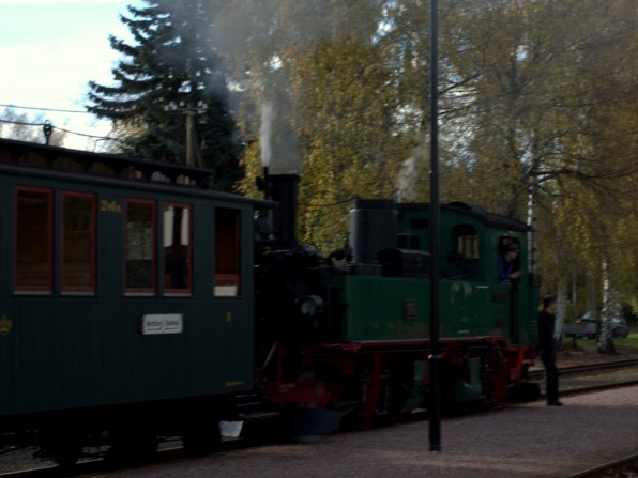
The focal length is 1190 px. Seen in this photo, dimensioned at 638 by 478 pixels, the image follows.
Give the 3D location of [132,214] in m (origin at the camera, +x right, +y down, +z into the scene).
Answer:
(-1.81, -0.24, 11.81)

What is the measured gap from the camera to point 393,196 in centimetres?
2528

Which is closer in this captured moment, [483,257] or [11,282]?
[11,282]

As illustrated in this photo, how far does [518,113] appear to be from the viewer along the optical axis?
24961mm

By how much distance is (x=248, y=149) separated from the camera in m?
28.2

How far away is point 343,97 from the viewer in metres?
25.4

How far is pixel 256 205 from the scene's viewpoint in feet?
45.2

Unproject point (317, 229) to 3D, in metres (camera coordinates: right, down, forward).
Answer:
(-0.03, -0.21, 25.78)

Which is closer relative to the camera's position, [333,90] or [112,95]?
[333,90]

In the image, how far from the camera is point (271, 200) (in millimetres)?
15441

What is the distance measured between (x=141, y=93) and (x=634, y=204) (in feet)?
53.6

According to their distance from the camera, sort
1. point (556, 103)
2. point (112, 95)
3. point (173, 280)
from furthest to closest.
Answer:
point (112, 95) > point (556, 103) > point (173, 280)

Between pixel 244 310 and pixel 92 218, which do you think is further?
pixel 244 310

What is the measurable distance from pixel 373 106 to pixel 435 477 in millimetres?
14860

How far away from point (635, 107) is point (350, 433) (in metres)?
14.0

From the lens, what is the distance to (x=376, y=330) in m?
15.4

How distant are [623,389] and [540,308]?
2692 millimetres

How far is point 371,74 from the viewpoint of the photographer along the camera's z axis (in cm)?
2547

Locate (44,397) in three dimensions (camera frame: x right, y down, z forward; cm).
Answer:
(-238, 138, 1064)

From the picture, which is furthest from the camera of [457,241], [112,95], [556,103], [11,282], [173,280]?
[112,95]

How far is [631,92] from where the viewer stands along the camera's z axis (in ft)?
86.2

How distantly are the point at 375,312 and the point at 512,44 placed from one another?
37.2ft

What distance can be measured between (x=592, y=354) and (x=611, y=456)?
21768 millimetres
